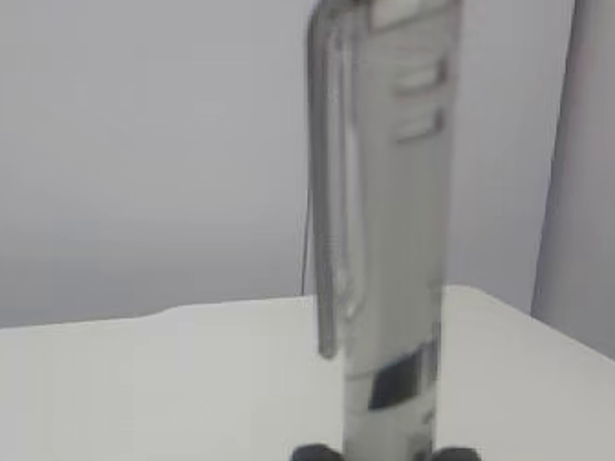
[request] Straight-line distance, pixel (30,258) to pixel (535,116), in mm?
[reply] About 720 mm apart.
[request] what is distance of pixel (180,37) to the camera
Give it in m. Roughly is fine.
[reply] I'd say 1.02 m.
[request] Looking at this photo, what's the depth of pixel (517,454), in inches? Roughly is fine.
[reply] About 29 in.
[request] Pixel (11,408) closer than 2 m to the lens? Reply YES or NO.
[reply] YES
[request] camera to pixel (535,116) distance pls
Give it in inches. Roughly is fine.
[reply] About 51 in.
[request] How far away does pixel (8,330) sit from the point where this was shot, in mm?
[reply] Estimated at 899 mm.
